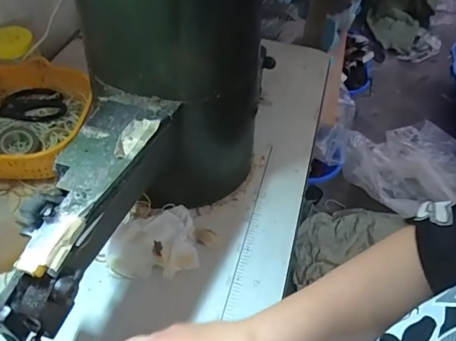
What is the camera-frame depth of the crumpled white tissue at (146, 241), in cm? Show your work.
Opposite edges: (106, 254), (198, 254)
Real size across the line of sight ≈ 11.9 cm
Apparent size = 198 - 106 = 92 px
Focal length ≈ 410 px
Depth = focal length × real size / apparent size = 410 × 11.9 / 92 = 53.0 cm
